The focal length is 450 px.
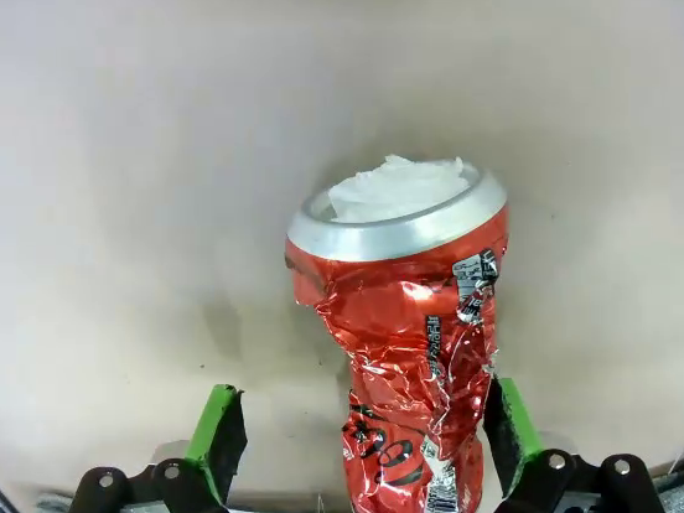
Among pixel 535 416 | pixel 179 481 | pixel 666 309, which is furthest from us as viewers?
pixel 535 416

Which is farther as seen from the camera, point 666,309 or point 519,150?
point 666,309

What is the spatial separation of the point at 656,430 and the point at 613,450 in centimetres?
2.5

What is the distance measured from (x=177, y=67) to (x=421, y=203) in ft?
0.253

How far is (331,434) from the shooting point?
17.6 centimetres

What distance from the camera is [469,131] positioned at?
120 mm

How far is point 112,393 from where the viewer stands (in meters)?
0.171

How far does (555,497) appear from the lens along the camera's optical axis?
80 millimetres

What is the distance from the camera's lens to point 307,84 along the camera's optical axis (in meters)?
0.115

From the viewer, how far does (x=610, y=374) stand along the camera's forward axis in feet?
0.524

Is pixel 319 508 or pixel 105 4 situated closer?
pixel 105 4

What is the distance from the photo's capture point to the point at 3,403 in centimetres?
18.3

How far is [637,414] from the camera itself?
171 millimetres

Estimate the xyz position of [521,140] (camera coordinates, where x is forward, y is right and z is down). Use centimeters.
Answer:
(12.0, 5.1, -3.4)

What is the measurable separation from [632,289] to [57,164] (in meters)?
0.204

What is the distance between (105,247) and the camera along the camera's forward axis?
0.139m

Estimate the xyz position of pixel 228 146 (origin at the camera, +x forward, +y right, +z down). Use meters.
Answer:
(0.124, -0.032, -0.031)

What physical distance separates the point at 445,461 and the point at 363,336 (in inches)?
1.99

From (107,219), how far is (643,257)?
184mm

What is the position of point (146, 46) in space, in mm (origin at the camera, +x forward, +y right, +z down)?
(110, -55, -59)

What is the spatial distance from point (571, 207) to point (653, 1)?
73 millimetres

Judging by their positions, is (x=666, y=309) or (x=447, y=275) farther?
(x=666, y=309)

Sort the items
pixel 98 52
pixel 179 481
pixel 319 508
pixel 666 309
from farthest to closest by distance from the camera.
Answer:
pixel 319 508, pixel 666 309, pixel 98 52, pixel 179 481
